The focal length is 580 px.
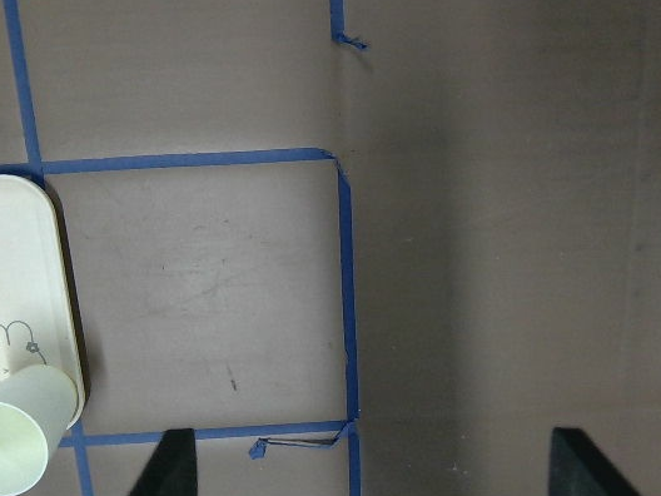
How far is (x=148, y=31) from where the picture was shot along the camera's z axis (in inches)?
16.97

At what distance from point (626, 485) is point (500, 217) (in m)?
0.373

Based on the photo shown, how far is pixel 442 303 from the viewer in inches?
19.36

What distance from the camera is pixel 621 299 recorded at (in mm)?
496

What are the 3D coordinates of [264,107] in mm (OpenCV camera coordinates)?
(-51, -109, 447)

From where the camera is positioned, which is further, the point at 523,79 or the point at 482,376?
the point at 482,376

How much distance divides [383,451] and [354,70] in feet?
1.082

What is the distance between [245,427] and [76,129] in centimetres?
28.5

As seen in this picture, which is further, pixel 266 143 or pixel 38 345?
pixel 38 345

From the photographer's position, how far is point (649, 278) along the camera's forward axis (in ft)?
1.615

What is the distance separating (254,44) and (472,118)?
17.8 centimetres

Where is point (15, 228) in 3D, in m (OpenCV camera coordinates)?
(-0.250, -0.016, 0.462)

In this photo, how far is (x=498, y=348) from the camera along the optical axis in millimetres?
504

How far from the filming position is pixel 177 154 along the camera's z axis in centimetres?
45.4

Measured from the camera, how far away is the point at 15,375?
46.8 centimetres

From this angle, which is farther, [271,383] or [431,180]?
[271,383]

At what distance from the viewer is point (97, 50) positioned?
433 millimetres

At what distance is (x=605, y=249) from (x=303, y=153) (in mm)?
264

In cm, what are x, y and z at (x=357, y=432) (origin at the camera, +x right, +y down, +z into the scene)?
(2.4, 16.4, 51.9)

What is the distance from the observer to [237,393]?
50.7cm

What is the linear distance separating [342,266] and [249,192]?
0.318 ft
